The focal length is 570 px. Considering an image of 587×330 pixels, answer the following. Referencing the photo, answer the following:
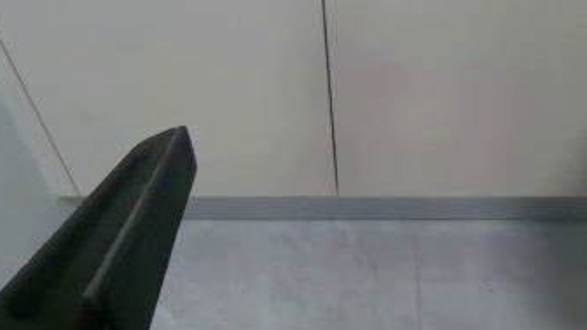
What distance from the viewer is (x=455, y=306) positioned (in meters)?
0.870

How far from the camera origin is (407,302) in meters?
0.887

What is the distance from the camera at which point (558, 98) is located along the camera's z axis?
0.729m

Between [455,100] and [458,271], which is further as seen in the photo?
[458,271]

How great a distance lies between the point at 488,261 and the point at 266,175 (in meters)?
0.394

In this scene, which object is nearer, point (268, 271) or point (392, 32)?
point (392, 32)

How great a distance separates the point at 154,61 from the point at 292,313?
1.403 feet

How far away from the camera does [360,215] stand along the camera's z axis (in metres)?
1.013

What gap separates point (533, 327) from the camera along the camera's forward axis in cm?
82.2

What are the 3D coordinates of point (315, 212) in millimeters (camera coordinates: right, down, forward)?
(42, 84, 1020)

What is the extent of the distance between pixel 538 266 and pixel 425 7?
496 millimetres

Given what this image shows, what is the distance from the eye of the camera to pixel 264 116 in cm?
81.0

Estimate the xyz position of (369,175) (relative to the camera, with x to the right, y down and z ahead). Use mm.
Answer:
(119, 16, 870)

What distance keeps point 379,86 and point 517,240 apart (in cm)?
40.9

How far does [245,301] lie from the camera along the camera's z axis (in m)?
0.929

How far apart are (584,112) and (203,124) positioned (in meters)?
0.532

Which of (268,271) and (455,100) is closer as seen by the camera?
(455,100)

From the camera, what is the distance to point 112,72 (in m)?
0.785

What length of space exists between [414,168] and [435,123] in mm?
95

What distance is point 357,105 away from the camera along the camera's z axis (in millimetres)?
776

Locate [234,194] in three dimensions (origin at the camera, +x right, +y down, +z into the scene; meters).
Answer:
(-0.090, 0.048, 0.932)
